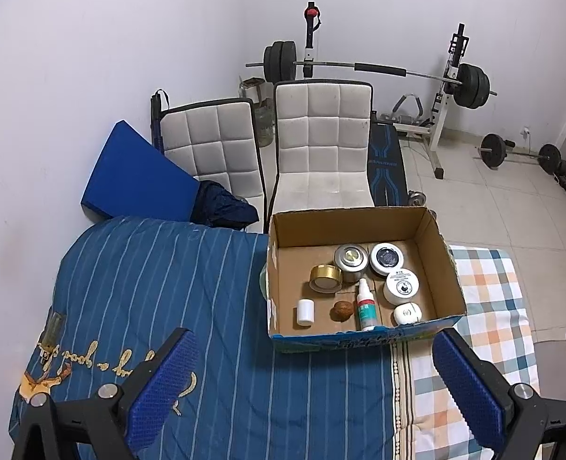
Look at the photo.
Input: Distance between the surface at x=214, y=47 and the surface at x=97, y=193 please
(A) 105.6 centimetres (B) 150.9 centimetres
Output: A
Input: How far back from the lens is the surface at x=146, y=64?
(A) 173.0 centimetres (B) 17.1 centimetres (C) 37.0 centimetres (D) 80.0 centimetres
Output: D
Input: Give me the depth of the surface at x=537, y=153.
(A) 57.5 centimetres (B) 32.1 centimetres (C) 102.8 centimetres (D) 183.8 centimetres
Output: D
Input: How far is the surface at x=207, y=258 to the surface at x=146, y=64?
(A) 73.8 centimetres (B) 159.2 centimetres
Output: A
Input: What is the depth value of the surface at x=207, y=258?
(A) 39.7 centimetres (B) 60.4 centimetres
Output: B
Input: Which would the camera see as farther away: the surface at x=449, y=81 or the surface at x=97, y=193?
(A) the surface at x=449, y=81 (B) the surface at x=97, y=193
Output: A
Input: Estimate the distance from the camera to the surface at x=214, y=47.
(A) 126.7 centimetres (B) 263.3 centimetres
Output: A
